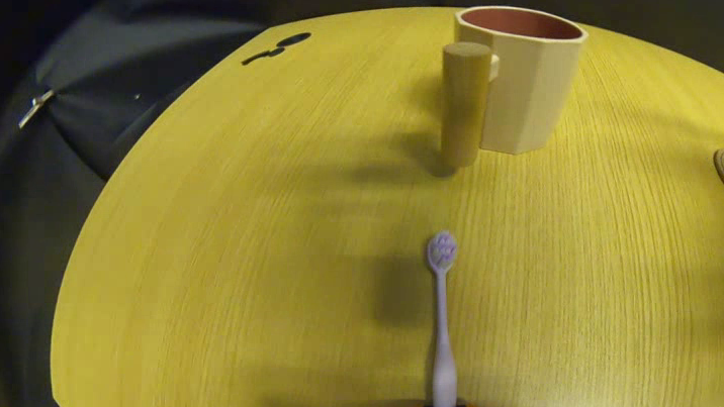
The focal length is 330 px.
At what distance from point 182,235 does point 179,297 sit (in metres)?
0.055

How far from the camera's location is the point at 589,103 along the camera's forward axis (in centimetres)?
21.9

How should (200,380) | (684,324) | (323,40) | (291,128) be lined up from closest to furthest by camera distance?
1. (684,324)
2. (200,380)
3. (291,128)
4. (323,40)

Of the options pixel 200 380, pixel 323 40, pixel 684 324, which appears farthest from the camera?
pixel 323 40

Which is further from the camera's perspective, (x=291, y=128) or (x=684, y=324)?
(x=291, y=128)

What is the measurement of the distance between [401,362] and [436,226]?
85 millimetres

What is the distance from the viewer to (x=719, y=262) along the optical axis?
0.111m

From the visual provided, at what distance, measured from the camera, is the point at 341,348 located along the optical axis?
14.8 centimetres

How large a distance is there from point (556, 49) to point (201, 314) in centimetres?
26.0

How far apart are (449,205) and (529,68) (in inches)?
3.92

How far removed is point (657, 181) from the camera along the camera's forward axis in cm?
16.0

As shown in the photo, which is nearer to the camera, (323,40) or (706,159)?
(706,159)

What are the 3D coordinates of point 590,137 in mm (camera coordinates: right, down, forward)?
(161, -66, 194)

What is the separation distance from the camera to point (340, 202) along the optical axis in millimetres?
203

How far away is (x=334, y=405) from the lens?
0.130 meters

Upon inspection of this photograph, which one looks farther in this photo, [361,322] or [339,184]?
[339,184]

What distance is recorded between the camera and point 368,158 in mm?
222

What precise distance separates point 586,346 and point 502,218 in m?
0.093

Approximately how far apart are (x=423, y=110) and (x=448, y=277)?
0.154 m

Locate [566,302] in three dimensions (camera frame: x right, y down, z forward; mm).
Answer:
(102, 54, 131)

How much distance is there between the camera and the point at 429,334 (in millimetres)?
141

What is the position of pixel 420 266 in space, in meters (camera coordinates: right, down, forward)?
(0.030, 0.037, 0.165)

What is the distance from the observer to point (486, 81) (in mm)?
131
